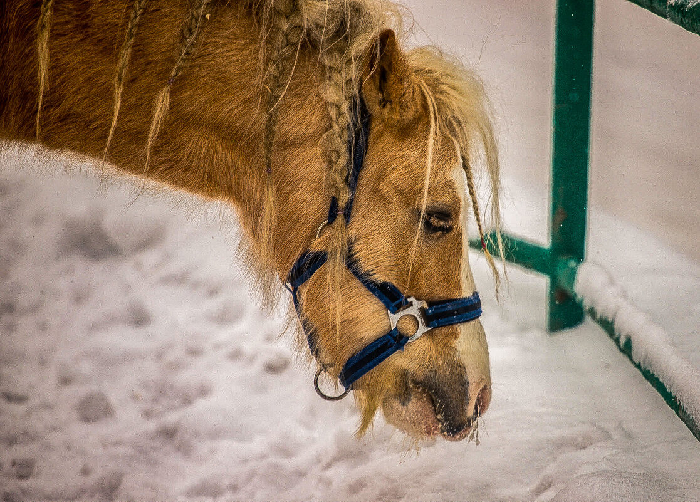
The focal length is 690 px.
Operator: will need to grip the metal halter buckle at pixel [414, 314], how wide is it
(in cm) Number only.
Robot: 5.0
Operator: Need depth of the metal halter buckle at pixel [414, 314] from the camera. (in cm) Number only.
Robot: 84.4
